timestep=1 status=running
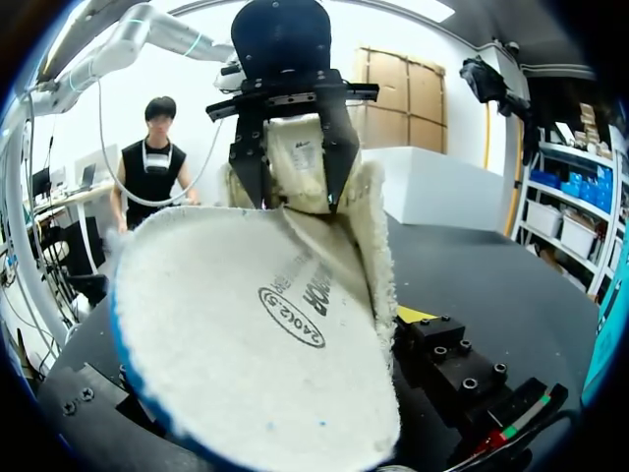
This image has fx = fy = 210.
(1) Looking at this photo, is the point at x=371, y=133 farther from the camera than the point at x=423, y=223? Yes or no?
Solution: Yes
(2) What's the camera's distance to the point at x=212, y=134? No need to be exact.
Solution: 1.32 metres
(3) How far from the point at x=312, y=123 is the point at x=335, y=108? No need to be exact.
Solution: 0.02 metres
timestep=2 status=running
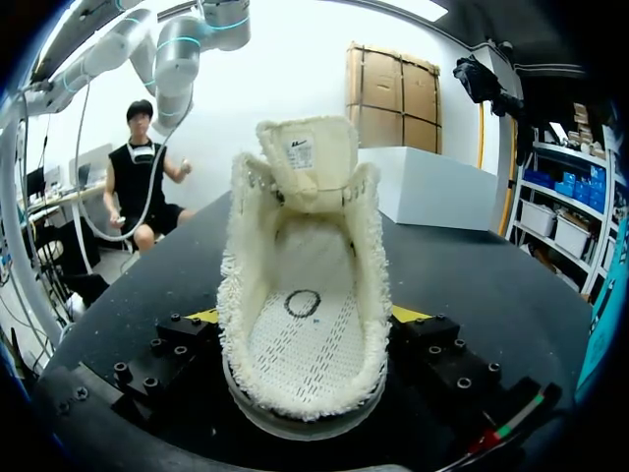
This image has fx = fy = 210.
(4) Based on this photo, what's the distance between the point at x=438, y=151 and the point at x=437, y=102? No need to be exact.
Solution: 0.42 metres
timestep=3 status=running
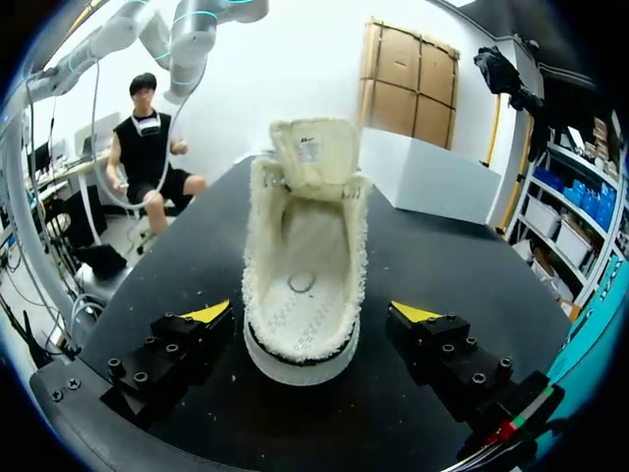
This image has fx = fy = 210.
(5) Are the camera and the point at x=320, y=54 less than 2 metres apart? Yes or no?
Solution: Yes
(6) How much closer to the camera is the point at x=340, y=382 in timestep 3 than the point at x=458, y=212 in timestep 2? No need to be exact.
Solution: 0.25 metres
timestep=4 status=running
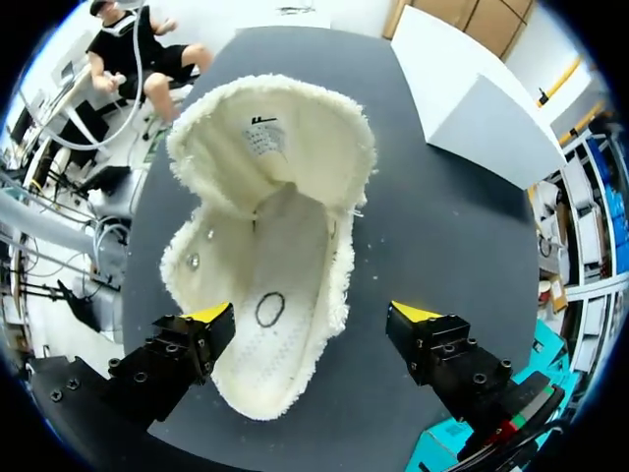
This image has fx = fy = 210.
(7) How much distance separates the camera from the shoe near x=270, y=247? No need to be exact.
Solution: 0.19 metres
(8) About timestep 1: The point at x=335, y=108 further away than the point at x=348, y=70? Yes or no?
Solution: No
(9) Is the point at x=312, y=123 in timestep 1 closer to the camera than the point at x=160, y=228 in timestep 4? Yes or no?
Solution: Yes
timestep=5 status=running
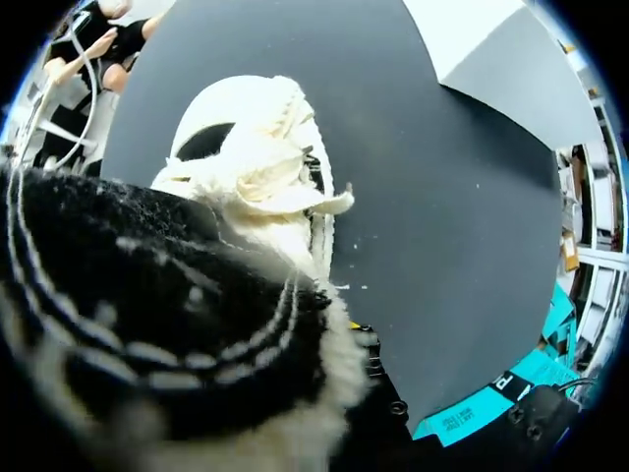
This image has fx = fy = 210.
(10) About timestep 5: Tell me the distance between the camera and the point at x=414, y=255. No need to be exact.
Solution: 0.15 metres
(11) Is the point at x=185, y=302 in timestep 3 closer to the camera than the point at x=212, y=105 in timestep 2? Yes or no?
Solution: Yes
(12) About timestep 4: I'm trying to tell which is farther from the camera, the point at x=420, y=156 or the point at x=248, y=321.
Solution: The point at x=420, y=156
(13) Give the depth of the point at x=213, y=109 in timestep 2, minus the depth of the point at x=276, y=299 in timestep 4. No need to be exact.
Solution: 1.08 metres
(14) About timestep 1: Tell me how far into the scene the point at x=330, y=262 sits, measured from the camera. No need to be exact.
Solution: 0.10 metres
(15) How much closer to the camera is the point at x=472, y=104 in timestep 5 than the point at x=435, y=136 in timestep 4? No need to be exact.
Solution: 0.09 metres
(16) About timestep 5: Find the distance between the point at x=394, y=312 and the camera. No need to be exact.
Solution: 0.15 metres
